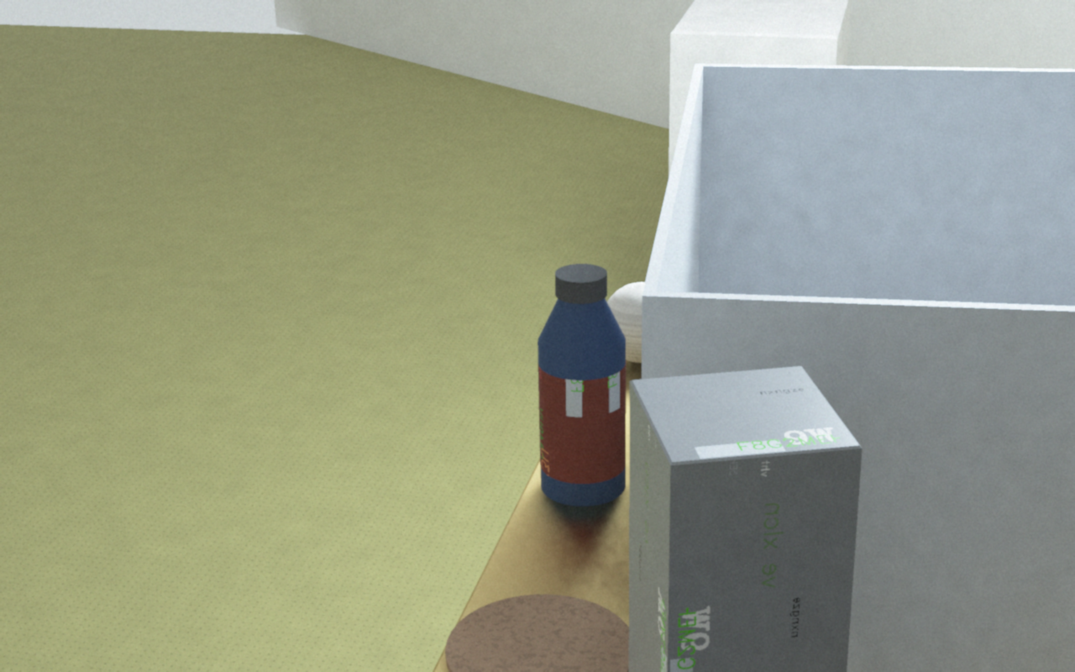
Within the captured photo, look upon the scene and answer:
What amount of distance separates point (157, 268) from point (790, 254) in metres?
2.695

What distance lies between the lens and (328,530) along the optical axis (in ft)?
8.070

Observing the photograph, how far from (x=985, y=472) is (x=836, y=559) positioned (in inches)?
5.54

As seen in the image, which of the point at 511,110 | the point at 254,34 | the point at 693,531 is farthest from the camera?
the point at 254,34

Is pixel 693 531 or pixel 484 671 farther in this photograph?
pixel 484 671

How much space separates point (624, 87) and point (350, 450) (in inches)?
85.13

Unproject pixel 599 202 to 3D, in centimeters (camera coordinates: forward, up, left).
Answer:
(389.9, 32.9, -15.3)

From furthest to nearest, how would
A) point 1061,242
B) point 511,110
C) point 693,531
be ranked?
point 511,110
point 1061,242
point 693,531

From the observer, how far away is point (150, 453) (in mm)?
2713

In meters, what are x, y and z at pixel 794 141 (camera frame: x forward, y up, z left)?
(1.017, 0.125, -0.166)

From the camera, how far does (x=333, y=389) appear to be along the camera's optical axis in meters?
2.935

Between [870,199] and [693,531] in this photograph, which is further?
[870,199]

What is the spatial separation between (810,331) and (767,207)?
1.324 ft

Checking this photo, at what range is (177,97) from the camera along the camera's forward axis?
4.932 metres

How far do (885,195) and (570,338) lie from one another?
25.9 cm

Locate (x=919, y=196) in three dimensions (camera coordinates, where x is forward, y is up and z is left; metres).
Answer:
(1.020, 0.090, -0.247)

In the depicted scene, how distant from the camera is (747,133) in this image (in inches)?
40.14

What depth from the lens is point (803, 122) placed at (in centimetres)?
101.1

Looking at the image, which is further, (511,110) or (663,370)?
(511,110)

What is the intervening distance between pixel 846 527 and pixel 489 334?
8.603ft

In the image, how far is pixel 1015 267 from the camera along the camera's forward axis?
102.9 centimetres

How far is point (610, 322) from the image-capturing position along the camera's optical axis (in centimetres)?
90.4

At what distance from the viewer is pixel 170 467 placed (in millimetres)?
2663
